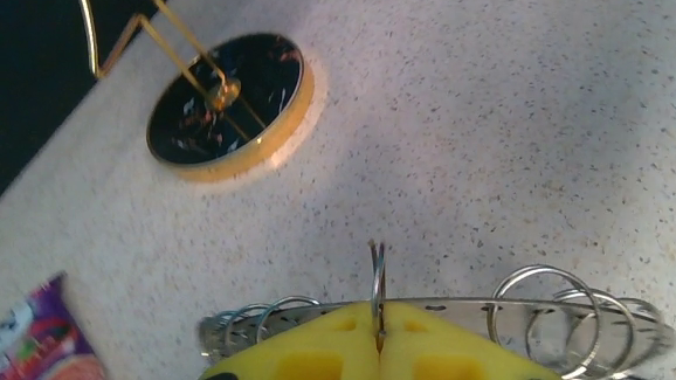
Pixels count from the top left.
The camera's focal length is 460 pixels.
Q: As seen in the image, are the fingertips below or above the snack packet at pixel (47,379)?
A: In the image, the fingertips are above the snack packet at pixel (47,379).
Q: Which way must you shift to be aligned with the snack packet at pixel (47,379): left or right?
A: Going by the photo, left.
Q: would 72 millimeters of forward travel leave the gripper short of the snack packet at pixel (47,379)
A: Yes.
